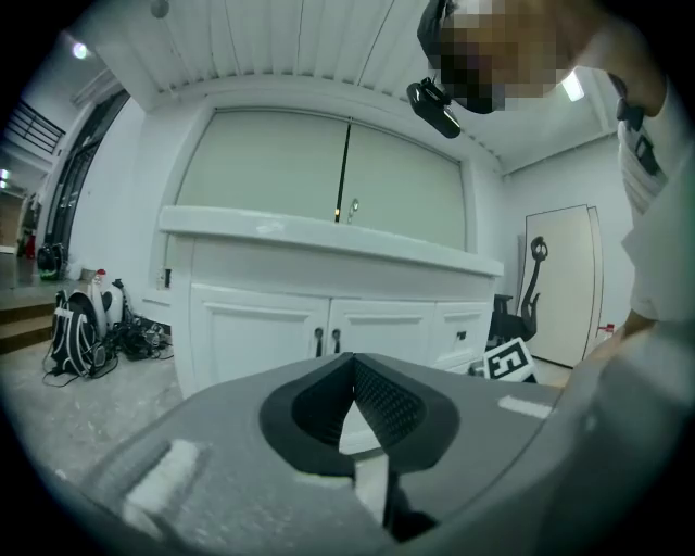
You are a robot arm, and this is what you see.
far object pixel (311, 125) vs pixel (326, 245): pixel (311, 125)
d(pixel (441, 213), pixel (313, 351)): 2.16 m
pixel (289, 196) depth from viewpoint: 1.40 m
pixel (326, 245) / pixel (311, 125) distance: 2.01 m
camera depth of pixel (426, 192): 1.78 m
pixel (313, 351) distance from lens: 0.32 m
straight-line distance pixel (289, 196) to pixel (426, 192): 1.57 m
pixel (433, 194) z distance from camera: 1.81 m
